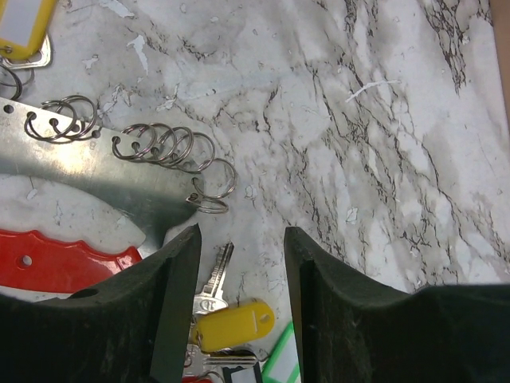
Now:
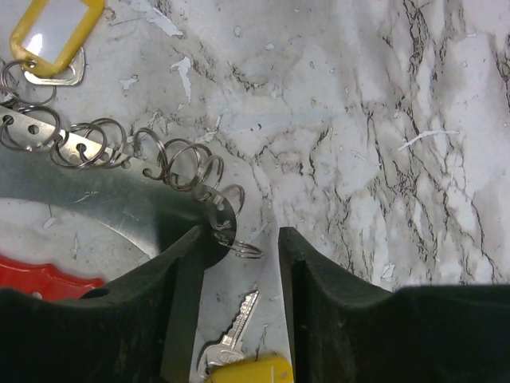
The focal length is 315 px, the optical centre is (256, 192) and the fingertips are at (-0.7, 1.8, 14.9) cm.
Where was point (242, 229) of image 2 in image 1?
[209, 186]
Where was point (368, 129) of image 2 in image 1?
[315, 85]
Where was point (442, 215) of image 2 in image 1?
[396, 158]
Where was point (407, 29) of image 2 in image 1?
out of view
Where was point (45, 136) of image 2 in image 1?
[19, 114]
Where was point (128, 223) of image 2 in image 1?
[104, 188]
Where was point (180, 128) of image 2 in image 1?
[142, 98]
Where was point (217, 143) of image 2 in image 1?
[177, 109]
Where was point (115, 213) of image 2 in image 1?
[91, 180]
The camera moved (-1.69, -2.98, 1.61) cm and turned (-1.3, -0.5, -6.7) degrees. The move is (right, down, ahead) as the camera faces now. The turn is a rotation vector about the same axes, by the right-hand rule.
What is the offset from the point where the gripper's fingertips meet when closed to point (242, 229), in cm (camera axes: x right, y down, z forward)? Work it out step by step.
Match in image 1: (209, 186)
Lens distortion: small
With the camera's turn undone = (209, 186) rotated by (1.3, 0.5, 6.7) degrees = (213, 174)
Shift in y = 174 - 229 = -55 px
Pixels from centre = 174 - 192 = -18 px
Depth = (focal length × move down - pixels from centre × move ahead) / shift = (315 × (-2.98) - (-18) × 1.61) / (-55) = (-938.7 - (-28.98)) / (-55) = -909.72 / (-55) = 16.5 cm
Right of the camera = (x - centre x) × depth / focal length = (242 - 256) × 16.5 / 315 = -0.7 cm
Down from the camera = (y - centre y) × depth / focal length = (229 - 192) × 16.5 / 315 = 1.9 cm
Offset = (right, down, depth) - fingertips = (-0.7, 1.9, 16.5) - (-0.7, 1.8, 14.9) = (0.0, 0.1, 1.6) cm
Between the fingers? maybe
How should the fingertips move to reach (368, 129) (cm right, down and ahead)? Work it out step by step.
Match in image 1: (315, 85)
Lens distortion: small
With the camera's turn undone = (315, 85) rotated by (1.3, 0.5, 6.7) degrees = (331, 85)
Shift in y = 85 - 129 = -44 px
Pixels from centre = 85 - 192 = -107 px
Depth = (focal length × move down - pixels from centre × move ahead) / shift = (315 × (-2.98) - (-107) × 1.61) / (-44) = (-938.7 - (-172.27)) / (-44) = -766.43 / (-44) = 17.4 cm
Right of the camera = (x - centre x) × depth / focal length = (368 - 256) × 17.4 / 315 = 6.2 cm
Down from the camera = (y - centre y) × depth / focal length = (129 - 192) × 17.4 / 315 = -3.5 cm
Offset = (right, down, depth) - fingertips = (6.2, -3.5, 17.4) - (-0.7, 1.8, 14.9) = (6.9, -5.3, 2.5) cm
Between the fingers? no
